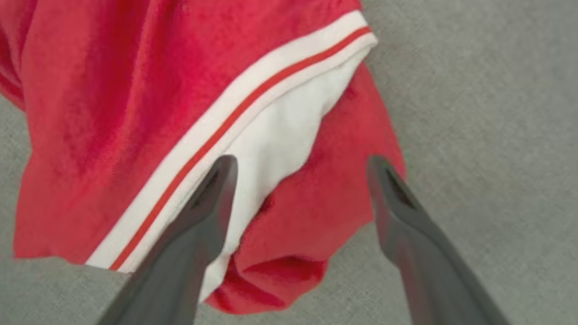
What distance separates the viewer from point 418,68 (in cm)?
17.0

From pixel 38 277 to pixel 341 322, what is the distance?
0.181m

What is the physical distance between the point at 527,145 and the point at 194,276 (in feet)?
0.639

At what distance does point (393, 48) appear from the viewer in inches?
6.61

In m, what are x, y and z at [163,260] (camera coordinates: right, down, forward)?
(-0.028, 0.022, 0.073)

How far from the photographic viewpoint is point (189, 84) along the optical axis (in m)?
0.141

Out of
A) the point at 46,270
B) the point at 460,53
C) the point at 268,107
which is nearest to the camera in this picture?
the point at 268,107

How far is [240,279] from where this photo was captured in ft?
0.525

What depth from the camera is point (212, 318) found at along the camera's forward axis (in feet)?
0.638

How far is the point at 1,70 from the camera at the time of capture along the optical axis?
0.465 ft

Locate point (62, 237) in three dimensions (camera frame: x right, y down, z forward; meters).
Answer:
(-0.099, 0.033, 0.143)

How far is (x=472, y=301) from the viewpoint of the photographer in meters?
0.062

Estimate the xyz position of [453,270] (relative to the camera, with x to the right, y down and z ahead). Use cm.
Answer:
(3.4, 2.3, 6.8)

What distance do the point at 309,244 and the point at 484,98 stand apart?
0.126 metres

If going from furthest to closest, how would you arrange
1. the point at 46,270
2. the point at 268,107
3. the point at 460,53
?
the point at 46,270 > the point at 460,53 > the point at 268,107

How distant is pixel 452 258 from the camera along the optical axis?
70 millimetres

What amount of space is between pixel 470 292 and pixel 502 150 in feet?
0.491

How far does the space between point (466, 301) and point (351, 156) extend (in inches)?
3.60

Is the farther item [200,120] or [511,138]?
[511,138]

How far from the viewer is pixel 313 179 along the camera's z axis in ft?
0.484

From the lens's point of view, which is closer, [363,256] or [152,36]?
[152,36]

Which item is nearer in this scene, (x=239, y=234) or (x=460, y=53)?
(x=239, y=234)

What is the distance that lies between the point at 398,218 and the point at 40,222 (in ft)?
0.490
